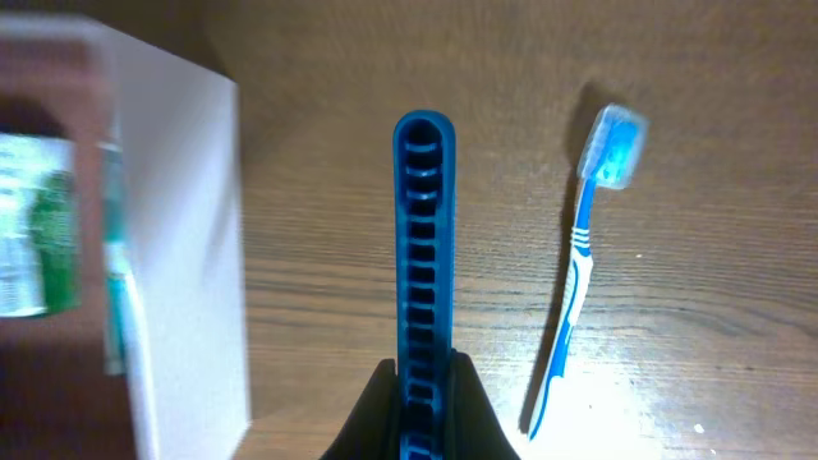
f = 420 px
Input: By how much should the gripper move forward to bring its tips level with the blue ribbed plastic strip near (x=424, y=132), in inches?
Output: 0.4 inches
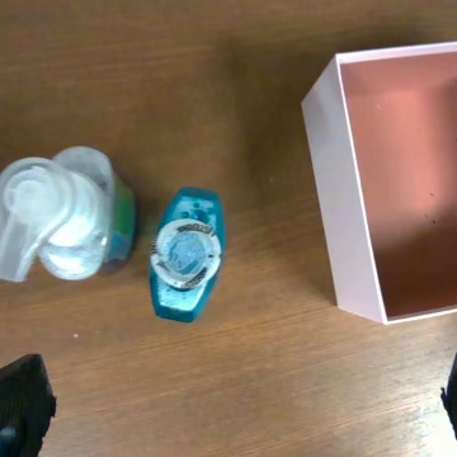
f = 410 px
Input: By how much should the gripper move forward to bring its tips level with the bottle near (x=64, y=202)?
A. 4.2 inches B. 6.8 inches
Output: A.
